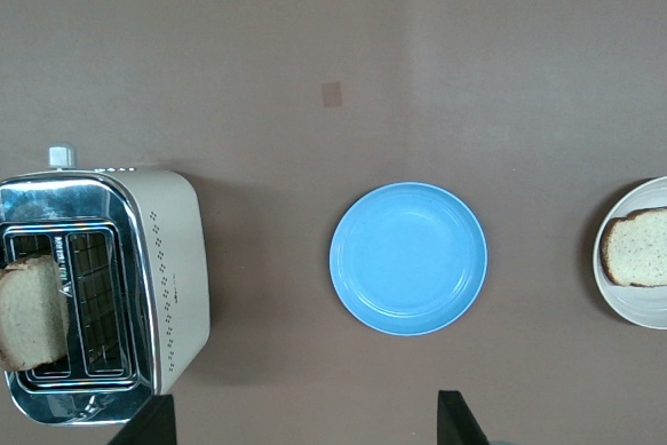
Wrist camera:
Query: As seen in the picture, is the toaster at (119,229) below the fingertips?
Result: No
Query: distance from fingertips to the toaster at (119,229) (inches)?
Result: 12.1in
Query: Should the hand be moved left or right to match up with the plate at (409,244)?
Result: Right
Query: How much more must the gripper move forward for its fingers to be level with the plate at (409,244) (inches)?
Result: 16.2in
